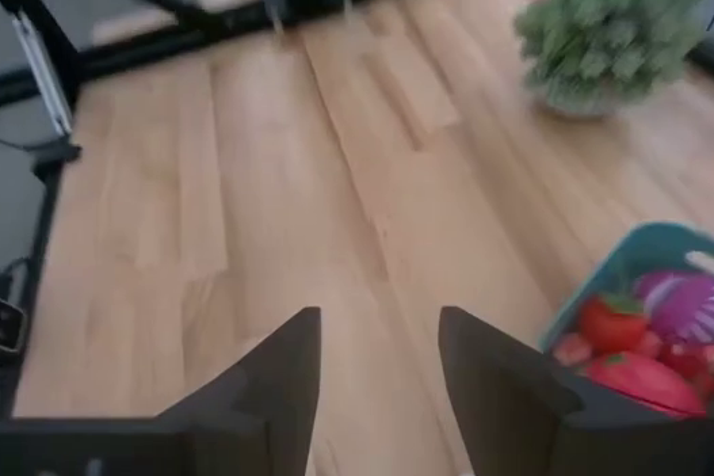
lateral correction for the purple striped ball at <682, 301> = right
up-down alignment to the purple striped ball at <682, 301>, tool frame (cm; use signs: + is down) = 7.9
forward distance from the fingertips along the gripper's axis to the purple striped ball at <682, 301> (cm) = 15.7
